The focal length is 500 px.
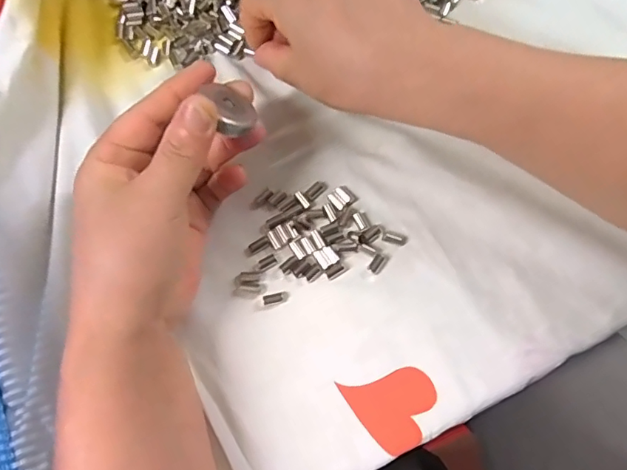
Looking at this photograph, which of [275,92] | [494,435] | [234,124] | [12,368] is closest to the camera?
[234,124]

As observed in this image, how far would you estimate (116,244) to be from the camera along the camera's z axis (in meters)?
0.21

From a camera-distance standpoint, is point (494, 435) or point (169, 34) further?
point (494, 435)

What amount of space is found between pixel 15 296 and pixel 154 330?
0.278ft

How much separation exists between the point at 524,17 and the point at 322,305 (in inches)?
8.67

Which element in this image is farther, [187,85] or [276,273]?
[276,273]

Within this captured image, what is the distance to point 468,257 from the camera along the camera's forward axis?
0.28m

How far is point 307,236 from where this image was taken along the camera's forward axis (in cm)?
27.9

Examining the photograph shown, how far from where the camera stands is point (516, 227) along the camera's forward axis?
27.6cm

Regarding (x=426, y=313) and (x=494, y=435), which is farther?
(x=494, y=435)

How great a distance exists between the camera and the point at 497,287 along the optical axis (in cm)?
27.2

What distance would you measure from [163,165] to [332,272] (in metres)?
0.11

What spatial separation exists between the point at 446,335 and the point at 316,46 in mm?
161

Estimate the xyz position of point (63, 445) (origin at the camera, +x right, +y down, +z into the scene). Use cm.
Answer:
(-10.3, 8.7, 20.7)

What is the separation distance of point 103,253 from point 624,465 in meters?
0.40

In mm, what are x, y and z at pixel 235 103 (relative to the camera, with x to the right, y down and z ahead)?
(-37, -62, 235)

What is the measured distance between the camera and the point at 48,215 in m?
0.27

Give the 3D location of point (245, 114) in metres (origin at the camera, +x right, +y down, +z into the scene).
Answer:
(-0.032, -0.056, 0.236)

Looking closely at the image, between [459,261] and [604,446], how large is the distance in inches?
9.10

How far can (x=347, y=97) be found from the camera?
247 millimetres

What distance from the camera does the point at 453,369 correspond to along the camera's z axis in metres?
0.26

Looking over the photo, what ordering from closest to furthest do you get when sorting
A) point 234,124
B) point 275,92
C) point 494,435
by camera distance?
point 234,124 < point 275,92 < point 494,435

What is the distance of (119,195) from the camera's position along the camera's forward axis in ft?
0.72
